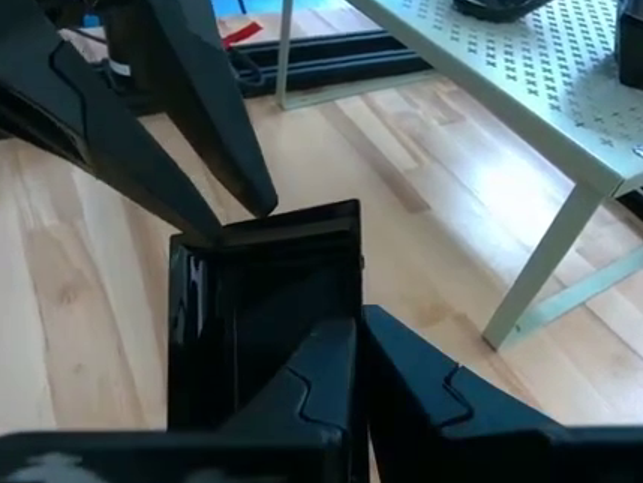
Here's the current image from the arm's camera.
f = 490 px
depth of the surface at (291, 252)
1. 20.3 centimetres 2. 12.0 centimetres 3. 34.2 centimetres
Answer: 2.
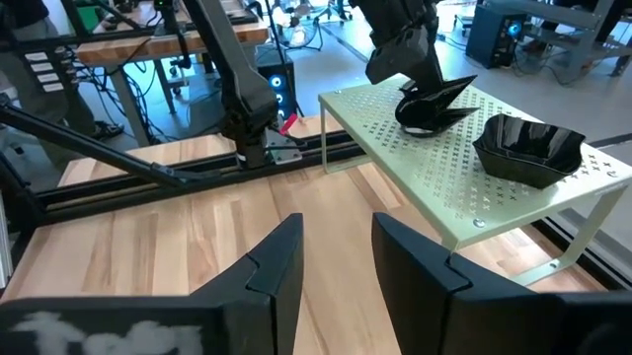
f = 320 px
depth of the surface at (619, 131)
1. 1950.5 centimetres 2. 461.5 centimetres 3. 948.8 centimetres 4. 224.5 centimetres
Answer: 4.
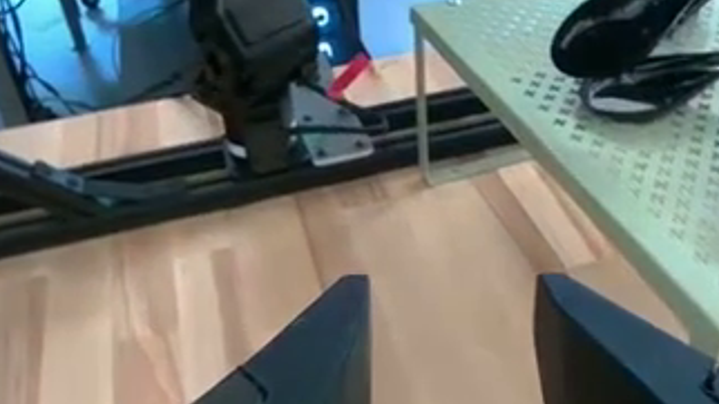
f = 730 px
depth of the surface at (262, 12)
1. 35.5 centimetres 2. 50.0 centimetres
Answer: 2.
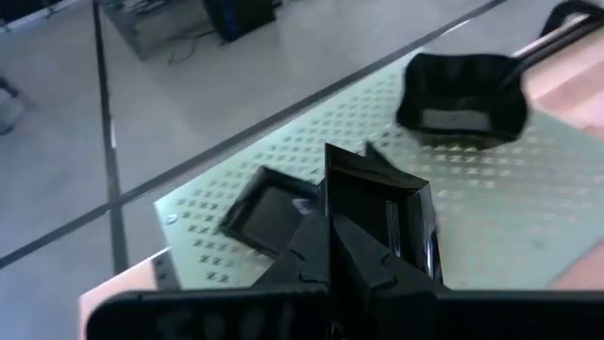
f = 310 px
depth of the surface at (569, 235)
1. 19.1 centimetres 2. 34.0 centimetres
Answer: 1.
